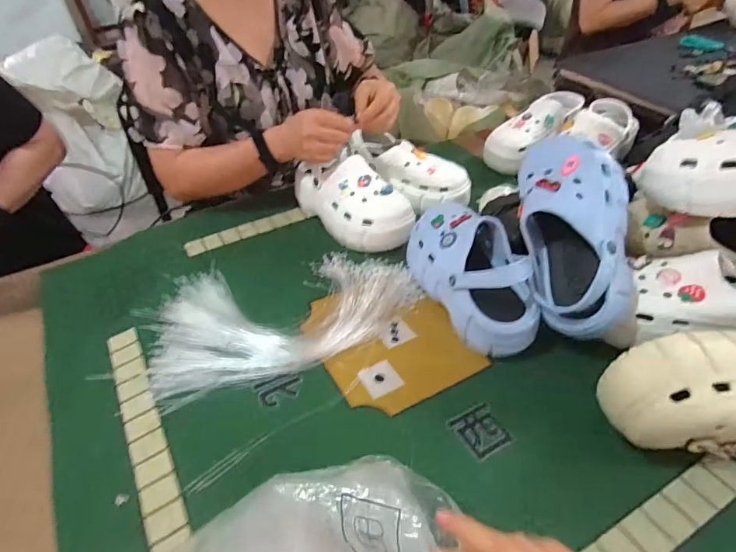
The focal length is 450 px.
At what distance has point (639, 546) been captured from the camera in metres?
0.413

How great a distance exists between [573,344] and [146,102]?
2.497 ft

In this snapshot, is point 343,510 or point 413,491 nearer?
point 343,510

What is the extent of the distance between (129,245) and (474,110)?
3.066 feet

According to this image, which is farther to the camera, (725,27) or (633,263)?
(725,27)

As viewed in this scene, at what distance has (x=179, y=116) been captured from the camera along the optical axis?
777 millimetres

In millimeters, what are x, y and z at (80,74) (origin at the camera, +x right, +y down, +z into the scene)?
(-1280, -891, 1984)

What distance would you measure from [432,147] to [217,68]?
20.35 inches

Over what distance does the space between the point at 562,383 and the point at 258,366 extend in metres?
0.381

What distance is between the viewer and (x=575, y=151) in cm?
57.1

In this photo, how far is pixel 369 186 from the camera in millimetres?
741

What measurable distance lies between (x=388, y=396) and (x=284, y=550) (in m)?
0.290

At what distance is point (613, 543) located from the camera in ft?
1.349

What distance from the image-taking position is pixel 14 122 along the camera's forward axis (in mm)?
816

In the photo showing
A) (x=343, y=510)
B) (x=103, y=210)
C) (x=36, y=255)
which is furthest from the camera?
(x=103, y=210)

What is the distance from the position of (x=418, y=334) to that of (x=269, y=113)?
52.5 centimetres

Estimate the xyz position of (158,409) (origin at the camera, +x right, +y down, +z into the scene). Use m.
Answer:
(-0.258, 0.165, 0.532)

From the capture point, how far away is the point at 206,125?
0.845m

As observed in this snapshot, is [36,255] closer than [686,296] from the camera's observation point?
No

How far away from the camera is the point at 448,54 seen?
216.0cm

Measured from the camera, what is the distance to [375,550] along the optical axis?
30.2 cm

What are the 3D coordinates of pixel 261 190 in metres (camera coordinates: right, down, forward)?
(-0.226, -0.179, 0.948)

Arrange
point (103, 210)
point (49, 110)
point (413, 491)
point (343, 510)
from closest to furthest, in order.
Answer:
point (343, 510) < point (413, 491) < point (49, 110) < point (103, 210)
